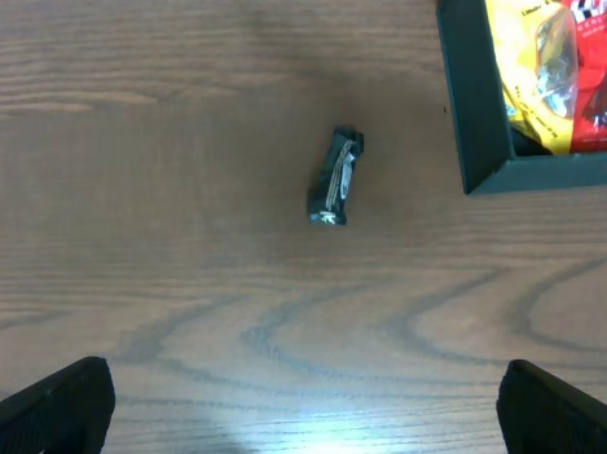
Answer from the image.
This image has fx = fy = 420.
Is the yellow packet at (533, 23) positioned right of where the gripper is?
Yes.
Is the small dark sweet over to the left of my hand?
No.
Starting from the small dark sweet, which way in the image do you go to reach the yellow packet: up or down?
up
